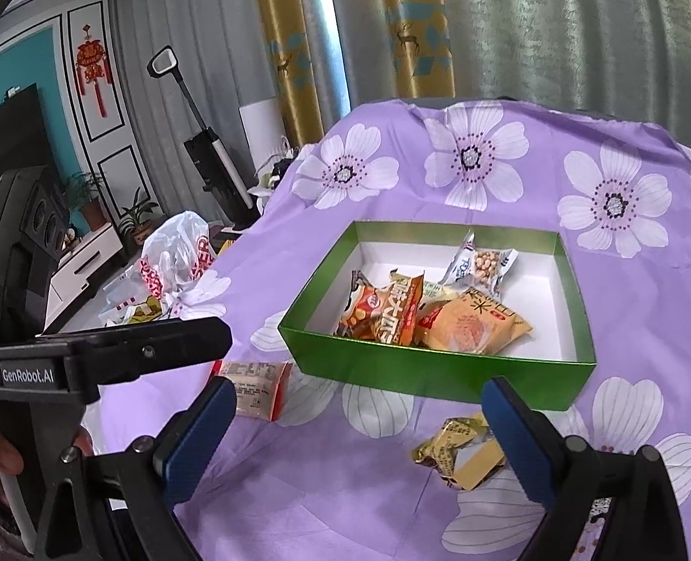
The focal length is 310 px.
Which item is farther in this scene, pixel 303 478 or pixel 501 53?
pixel 501 53

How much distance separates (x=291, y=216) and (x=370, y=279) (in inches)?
10.70

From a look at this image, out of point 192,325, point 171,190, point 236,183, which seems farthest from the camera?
point 171,190

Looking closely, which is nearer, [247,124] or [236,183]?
[247,124]

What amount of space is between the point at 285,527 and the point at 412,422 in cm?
14.1

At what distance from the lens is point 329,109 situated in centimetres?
101.9

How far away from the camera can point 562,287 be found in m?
0.268

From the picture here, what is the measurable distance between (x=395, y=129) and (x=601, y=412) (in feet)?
2.028

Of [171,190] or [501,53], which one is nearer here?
[501,53]

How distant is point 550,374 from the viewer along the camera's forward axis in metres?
0.181

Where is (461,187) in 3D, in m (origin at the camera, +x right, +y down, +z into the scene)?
(0.228, -0.188, 0.556)

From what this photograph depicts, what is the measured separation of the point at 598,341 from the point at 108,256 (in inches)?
91.44

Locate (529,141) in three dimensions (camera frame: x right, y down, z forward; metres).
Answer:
(0.335, -0.262, 0.448)

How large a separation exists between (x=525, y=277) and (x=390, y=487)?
30.0cm

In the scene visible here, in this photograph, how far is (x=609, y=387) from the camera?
197mm

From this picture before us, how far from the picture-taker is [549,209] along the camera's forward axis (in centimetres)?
45.7

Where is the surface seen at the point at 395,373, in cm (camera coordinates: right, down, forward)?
(4.2, 7.8, 24.5)

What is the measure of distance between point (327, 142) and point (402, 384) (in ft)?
2.069

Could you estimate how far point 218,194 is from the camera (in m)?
1.326

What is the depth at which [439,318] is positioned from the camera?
266mm

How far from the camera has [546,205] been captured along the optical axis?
46.0 cm

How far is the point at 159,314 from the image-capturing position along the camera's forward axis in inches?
30.01

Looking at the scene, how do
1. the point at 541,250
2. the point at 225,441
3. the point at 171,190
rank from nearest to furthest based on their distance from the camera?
the point at 225,441 → the point at 541,250 → the point at 171,190
